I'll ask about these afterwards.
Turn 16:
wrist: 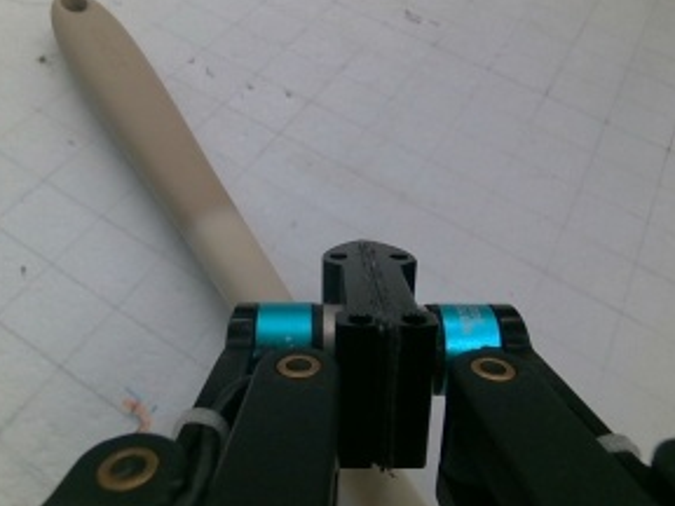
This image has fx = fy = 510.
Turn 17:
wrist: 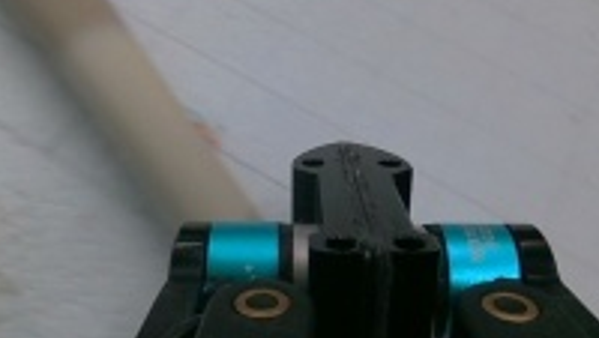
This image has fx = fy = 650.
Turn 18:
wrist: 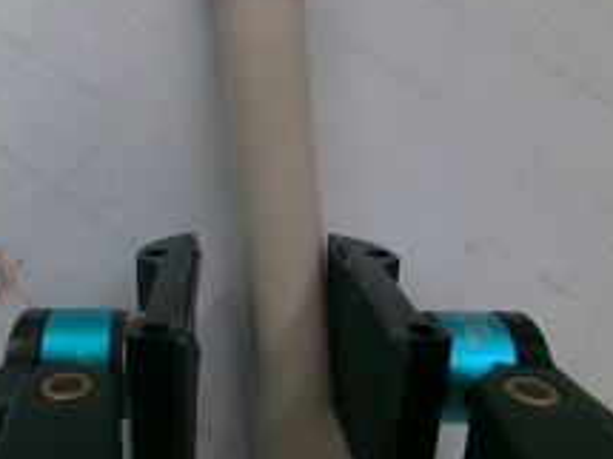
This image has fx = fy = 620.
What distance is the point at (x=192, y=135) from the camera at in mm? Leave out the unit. 119
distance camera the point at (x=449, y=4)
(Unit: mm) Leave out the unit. 138
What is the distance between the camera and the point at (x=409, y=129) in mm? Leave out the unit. 128
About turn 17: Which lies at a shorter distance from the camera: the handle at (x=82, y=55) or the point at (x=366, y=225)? point at (x=366, y=225)
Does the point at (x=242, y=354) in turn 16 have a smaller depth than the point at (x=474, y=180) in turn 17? Yes.
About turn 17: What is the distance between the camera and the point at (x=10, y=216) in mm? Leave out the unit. 121
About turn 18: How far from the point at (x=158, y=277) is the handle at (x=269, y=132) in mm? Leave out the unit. 30
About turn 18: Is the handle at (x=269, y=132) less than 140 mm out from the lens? Yes.
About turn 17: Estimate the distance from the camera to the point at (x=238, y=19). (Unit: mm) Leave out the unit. 156
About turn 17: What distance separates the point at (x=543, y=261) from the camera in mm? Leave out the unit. 80
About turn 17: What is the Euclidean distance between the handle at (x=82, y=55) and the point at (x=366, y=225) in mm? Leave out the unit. 88
